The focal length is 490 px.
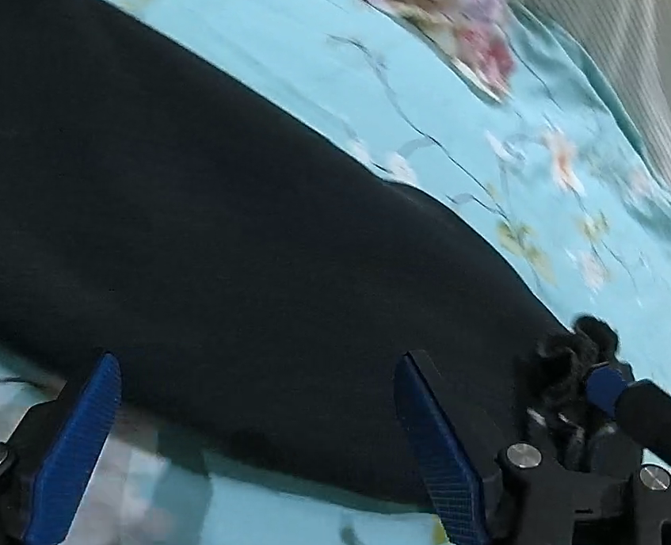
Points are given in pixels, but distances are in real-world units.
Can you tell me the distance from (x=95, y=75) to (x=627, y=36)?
2.326 feet

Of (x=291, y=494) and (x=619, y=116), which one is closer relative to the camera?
(x=291, y=494)

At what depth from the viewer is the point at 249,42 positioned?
266mm

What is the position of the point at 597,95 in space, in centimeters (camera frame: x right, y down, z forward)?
(39.8, -24.5, 61.4)

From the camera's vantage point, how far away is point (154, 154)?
15.9 centimetres

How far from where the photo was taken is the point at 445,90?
1.344 feet

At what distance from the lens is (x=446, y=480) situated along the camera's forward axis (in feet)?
0.283

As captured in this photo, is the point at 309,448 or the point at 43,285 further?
the point at 309,448

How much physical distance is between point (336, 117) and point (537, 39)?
42.9cm

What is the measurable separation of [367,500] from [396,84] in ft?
0.961

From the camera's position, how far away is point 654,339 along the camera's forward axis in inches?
19.69

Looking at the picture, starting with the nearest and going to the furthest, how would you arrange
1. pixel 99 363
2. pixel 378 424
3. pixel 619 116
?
1. pixel 99 363
2. pixel 378 424
3. pixel 619 116

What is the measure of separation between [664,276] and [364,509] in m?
0.682

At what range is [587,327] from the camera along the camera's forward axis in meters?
0.276

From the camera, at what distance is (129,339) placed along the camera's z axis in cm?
13.4

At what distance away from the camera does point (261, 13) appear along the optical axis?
286mm

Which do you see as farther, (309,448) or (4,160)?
(309,448)

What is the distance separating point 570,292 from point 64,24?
0.428 meters

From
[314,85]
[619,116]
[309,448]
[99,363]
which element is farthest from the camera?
[619,116]

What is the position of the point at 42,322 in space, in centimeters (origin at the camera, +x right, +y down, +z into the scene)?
(-8.0, 1.5, 11.8)

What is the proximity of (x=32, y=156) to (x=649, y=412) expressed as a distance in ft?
0.704

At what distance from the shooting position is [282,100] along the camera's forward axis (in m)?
0.261

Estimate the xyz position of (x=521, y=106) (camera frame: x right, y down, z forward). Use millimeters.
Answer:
(230, -191, 534)
